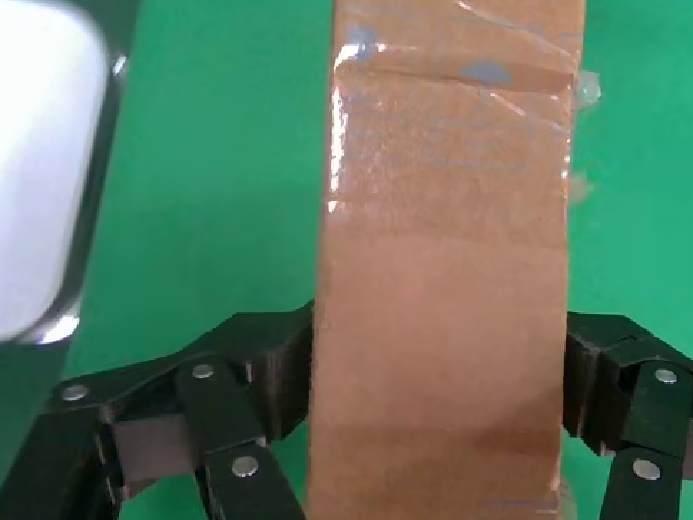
I need the actual distance from the spot at pixel (620,377) to the spot at pixel (403,112), not the on-screen one. Around 6.7 centimeters.
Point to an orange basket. Not visible.
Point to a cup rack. Can't see any cup rack.
Estimate how far from the lens the box at (447,248) is. Around 12.6 centimeters.
